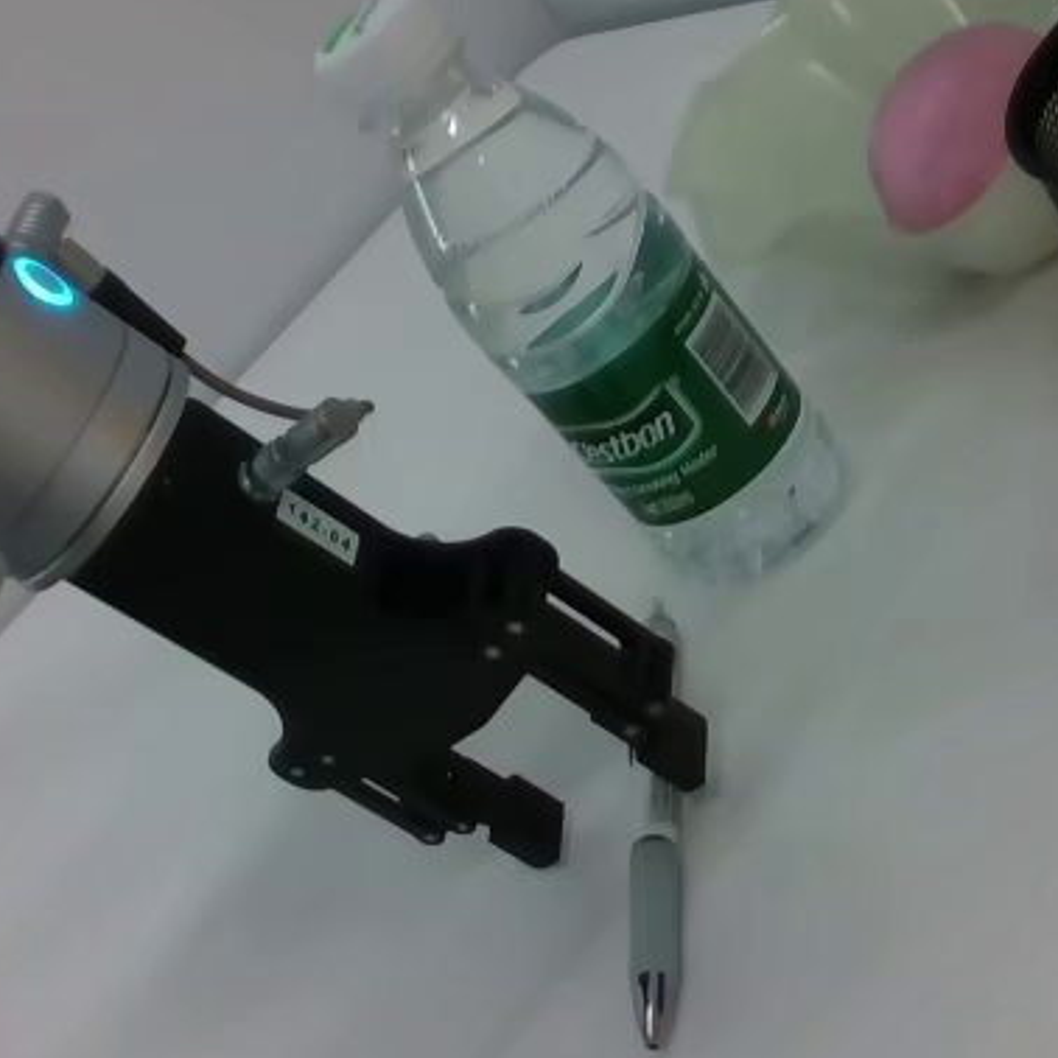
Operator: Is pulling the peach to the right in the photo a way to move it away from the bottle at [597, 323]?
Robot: Yes
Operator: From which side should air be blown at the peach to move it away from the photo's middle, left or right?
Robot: Left
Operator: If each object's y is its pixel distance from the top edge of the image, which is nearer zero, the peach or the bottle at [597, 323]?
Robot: The peach
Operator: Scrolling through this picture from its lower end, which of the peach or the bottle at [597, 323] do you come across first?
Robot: The bottle
